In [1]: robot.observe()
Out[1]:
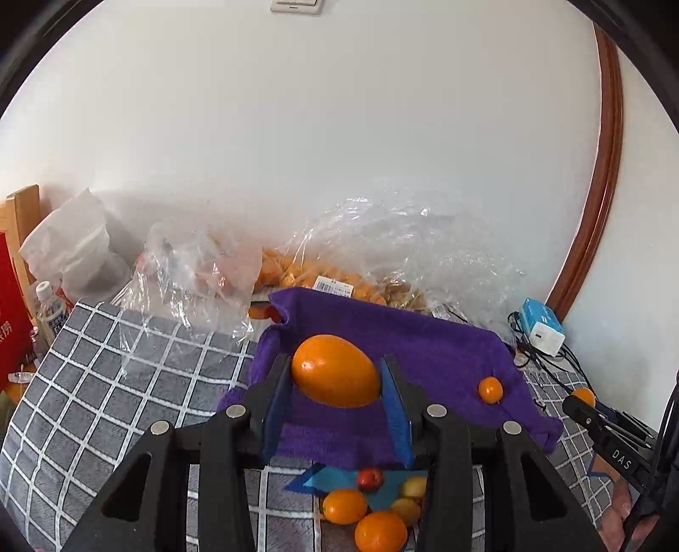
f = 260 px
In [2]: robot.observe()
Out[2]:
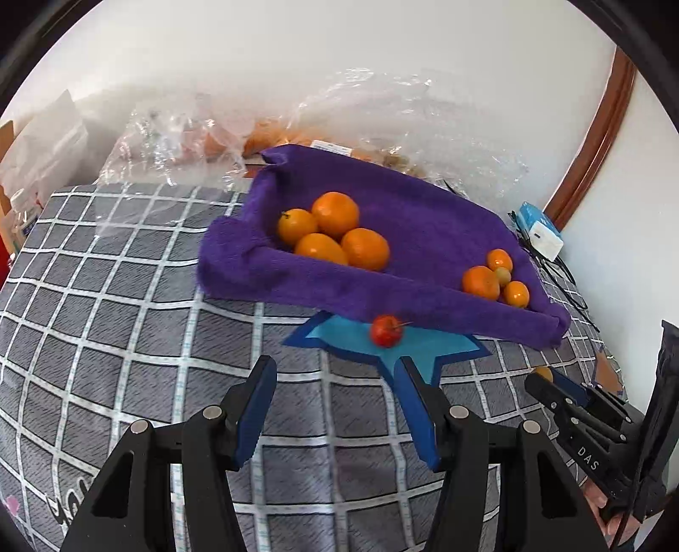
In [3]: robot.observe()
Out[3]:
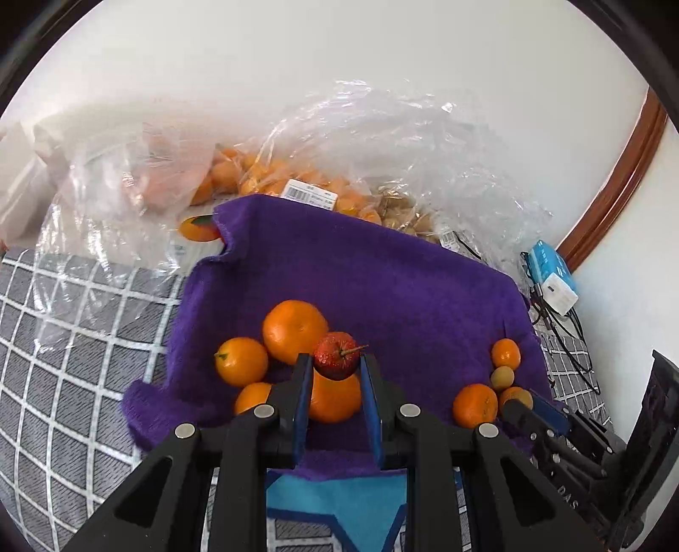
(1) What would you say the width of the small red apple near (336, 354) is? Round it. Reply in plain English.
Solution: The span of the small red apple near (336, 354) from edge to edge is 0.02 meters.
